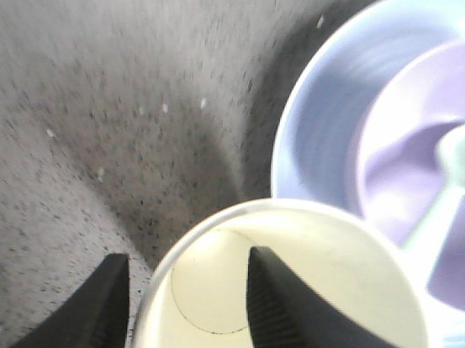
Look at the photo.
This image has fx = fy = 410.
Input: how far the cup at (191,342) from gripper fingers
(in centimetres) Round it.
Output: About 11cm.
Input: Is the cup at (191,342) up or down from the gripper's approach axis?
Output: Down.
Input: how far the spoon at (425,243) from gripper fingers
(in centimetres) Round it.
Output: About 13cm.
